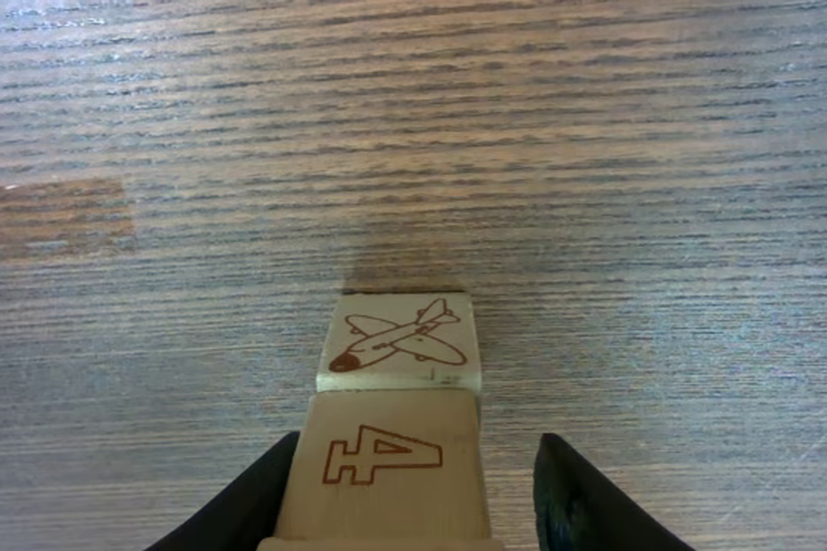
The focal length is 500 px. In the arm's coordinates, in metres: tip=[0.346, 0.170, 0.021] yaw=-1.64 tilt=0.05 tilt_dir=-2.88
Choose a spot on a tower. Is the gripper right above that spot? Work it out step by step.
Tower: at (391, 406)
Where the gripper would land: (422, 354)
Error right in the picture ≈ -0.006 m
Error up in the picture ≈ 0.016 m (measured in the arm's xy plane; from this camera angle, the point appears below the landing spot)
Picture right, in the arm's axes = (cos(yaw), sin(yaw)) = (cos(-1.64), sin(-1.64)) = (-0.069, -0.998)
Picture up, in the arm's axes = (-sin(yaw), cos(yaw)) = (0.998, -0.069)
Move = error right × picture right + error up × picture up = -0.006 × (-0.069, -0.998) + 0.016 × (0.998, -0.069) = (0.016, 0.005) m
Goal = tip + move = (0.346, 0.170) + (0.016, 0.005) = (0.362, 0.175) m
Distance to move = √(0.016² + 0.005²) = 0.017 m
Lined up (within 0.02 m)? 0.017 < 0.02, so yes
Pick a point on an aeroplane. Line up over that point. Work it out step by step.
Aeroplane: at (397, 340)
Where the gripper would land: (422, 354)
Error right in the picture ≈ -0.005 m
Error up in the picture ≈ 0.019 m
Picture right, in the arm's axes = (cos(yaw), sin(yaw)) = (cos(-1.64), sin(-1.64)) = (-0.069, -0.998)
Picture up, in the arm's axes = (-sin(yaw), cos(yaw)) = (0.998, -0.069)
Move = error right × picture right + error up × picture up = -0.005 × (-0.069, -0.998) + 0.019 × (0.998, -0.069) = (0.019, 0.004) m
Goal = tip + move = (0.346, 0.170) + (0.019, 0.004) = (0.365, 0.174) m
Distance to move = √(0.019² + 0.004²) = 0.019 m
Lined up already (within 0.02 m)? 0.019 < 0.02, so yes
